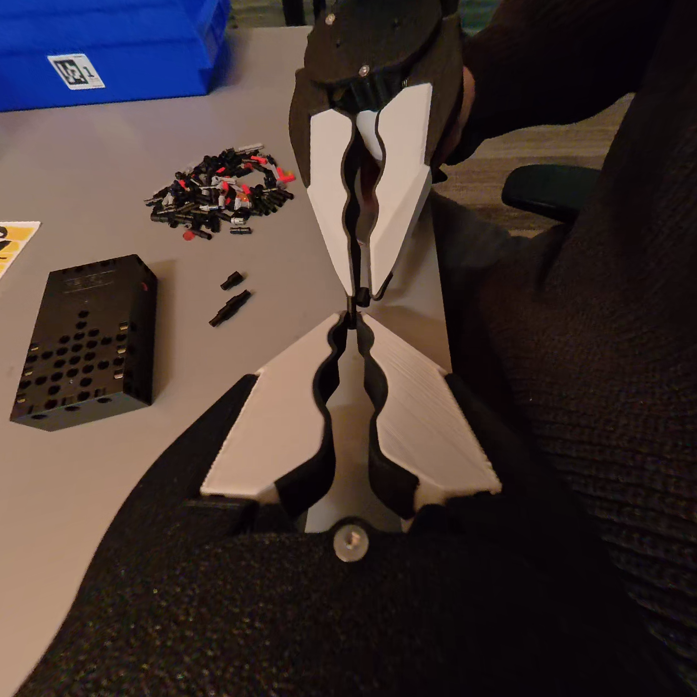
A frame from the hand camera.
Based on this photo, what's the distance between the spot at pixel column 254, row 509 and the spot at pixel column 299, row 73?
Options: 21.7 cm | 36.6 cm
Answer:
21.7 cm
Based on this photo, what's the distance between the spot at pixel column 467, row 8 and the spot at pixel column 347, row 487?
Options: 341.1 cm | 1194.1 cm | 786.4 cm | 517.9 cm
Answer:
341.1 cm
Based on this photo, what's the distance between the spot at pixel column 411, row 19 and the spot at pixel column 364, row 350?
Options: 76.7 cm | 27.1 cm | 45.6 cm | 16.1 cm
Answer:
16.1 cm
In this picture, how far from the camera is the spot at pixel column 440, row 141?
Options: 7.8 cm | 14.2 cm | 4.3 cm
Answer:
14.2 cm
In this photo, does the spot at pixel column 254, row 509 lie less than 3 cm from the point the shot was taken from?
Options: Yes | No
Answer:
No
